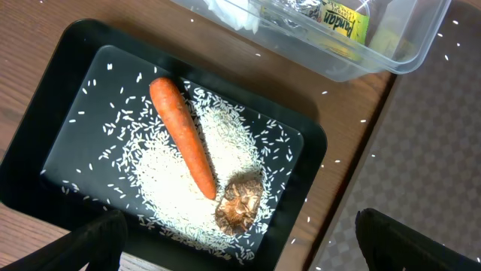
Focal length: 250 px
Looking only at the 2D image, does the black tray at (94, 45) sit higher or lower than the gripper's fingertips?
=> higher
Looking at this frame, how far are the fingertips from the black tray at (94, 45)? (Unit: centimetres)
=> 25
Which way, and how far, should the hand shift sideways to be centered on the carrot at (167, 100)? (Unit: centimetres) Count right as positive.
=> -7
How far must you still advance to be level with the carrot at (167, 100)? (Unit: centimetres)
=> 16
